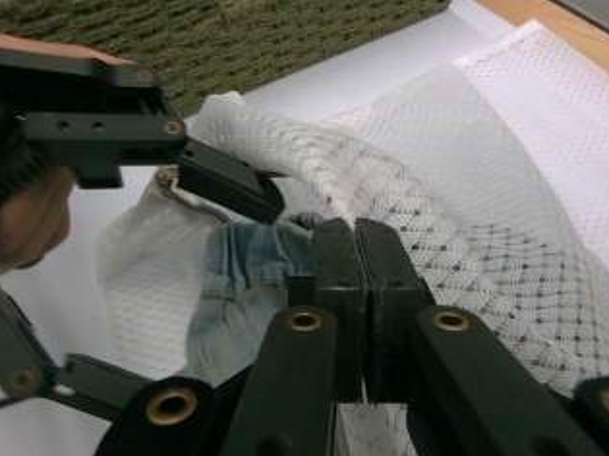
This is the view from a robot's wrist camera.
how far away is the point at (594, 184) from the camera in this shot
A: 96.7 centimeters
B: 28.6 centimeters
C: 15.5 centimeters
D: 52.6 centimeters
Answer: B
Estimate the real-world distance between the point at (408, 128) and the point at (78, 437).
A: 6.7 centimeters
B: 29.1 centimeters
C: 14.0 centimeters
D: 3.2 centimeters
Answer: B
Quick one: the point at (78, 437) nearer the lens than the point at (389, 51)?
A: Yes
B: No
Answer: A
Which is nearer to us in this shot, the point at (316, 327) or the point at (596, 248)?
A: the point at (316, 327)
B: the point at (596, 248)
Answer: A
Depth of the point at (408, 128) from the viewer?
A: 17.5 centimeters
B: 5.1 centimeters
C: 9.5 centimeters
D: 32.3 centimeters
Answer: D
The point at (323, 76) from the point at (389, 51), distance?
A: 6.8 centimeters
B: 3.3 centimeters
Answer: A
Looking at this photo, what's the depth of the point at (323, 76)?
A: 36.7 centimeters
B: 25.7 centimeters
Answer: A
